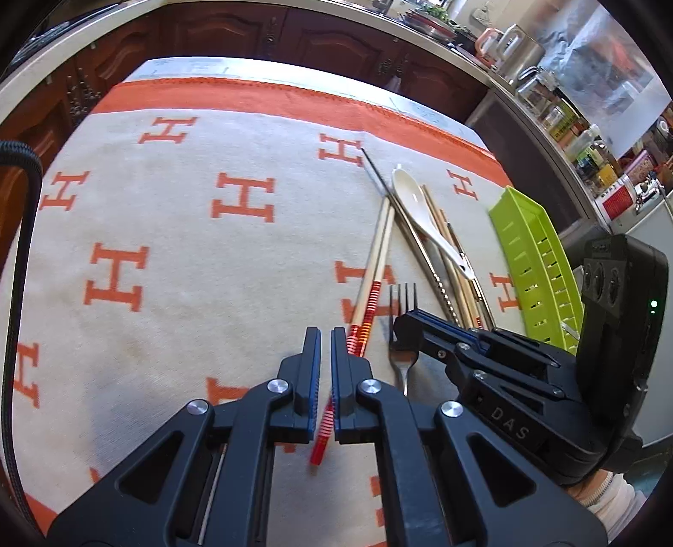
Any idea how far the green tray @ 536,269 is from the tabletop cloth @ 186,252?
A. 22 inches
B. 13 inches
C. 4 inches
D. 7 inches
B.
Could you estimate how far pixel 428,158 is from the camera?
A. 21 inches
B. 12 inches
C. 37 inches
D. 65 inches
B.
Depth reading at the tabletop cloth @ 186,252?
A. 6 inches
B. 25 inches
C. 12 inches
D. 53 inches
A.
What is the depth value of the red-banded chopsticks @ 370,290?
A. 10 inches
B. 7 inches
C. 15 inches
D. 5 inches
B.
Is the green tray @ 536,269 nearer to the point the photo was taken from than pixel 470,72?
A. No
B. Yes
B.
